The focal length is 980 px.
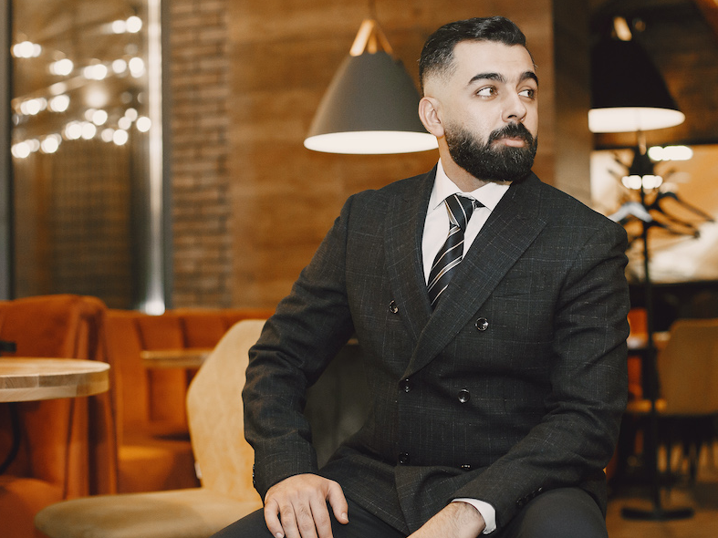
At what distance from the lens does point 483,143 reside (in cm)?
165

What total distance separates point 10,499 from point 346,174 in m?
3.20

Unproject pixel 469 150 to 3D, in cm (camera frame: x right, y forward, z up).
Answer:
(19, 166, 20)

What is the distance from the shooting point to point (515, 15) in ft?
16.8

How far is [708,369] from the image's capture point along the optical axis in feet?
16.8

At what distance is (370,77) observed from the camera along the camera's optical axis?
3.68 metres

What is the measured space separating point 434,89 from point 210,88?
450 centimetres

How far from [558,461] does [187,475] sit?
2542mm

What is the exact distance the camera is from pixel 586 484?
1.52 m

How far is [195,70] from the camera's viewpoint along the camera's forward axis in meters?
6.08

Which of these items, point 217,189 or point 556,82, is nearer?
point 556,82

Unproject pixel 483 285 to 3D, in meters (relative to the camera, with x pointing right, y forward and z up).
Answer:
(0.20, 1.55, -0.03)

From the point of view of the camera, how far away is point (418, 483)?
59.4 inches

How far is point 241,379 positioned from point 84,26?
424 cm

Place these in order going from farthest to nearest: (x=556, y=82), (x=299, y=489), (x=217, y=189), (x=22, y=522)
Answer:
(x=217, y=189)
(x=556, y=82)
(x=22, y=522)
(x=299, y=489)

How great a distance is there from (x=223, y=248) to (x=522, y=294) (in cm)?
457

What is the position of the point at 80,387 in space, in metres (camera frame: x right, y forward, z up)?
(-0.56, 1.97, -0.24)

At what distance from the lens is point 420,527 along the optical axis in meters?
1.44

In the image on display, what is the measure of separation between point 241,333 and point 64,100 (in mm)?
3776

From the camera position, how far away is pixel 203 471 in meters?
2.34

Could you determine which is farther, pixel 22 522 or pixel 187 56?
pixel 187 56

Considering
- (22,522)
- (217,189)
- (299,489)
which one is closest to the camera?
(299,489)

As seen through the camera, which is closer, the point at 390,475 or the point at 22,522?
the point at 390,475
